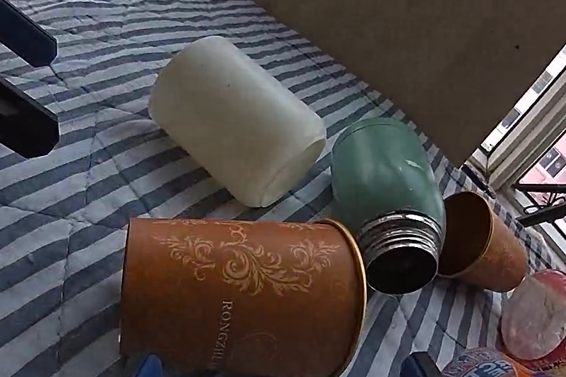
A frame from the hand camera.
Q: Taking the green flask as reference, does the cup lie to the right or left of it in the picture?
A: left
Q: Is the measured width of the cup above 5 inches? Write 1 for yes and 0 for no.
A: 0
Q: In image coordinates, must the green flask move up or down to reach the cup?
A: down
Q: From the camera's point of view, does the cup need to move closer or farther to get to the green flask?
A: farther
